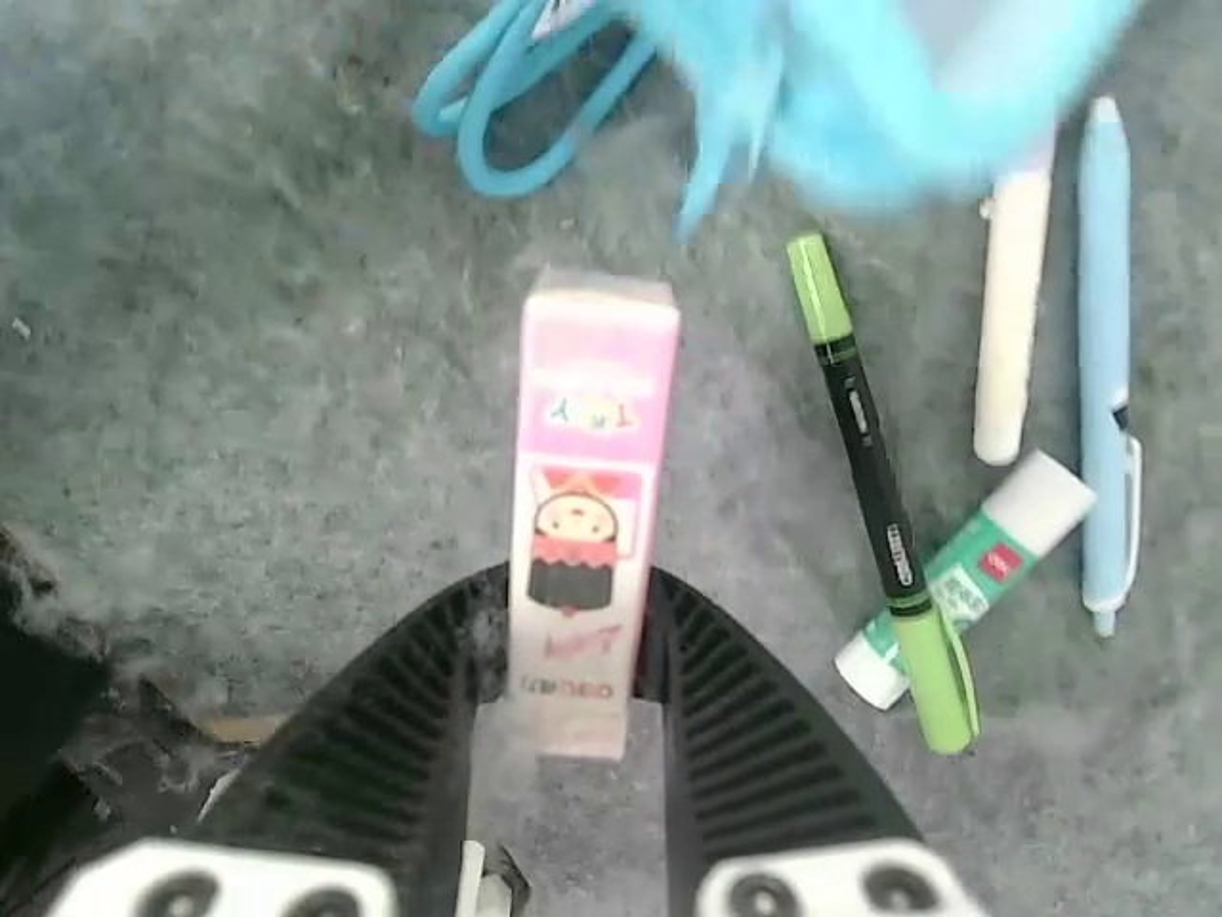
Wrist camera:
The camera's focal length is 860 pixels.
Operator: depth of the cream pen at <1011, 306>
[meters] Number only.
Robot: 0.212
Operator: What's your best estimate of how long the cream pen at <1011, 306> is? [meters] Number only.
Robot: 0.074
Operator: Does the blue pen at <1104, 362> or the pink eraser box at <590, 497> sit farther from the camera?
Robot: blue pen
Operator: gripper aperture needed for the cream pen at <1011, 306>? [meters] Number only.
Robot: 0.013
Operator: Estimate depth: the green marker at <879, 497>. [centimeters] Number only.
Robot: 21.9
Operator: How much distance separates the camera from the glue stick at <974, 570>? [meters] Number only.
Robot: 0.229
